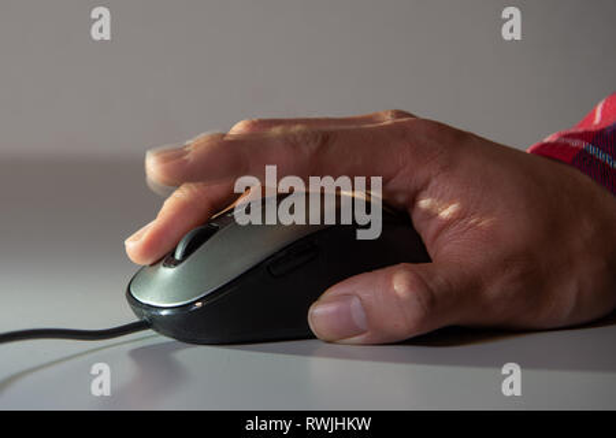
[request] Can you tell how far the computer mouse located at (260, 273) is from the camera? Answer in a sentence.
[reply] The computer mouse located at (260, 273) is at a depth of 39.1 centimetres.
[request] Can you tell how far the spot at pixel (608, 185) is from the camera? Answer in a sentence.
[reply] The spot at pixel (608, 185) is at a depth of 43.3 centimetres.
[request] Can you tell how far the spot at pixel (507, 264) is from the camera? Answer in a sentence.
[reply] The spot at pixel (507, 264) is at a depth of 39.6 centimetres.
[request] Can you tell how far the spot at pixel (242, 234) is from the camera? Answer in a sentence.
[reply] The spot at pixel (242, 234) is at a depth of 40.0 centimetres.
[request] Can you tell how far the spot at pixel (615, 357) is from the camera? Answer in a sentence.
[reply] The spot at pixel (615, 357) is at a depth of 38.4 centimetres.
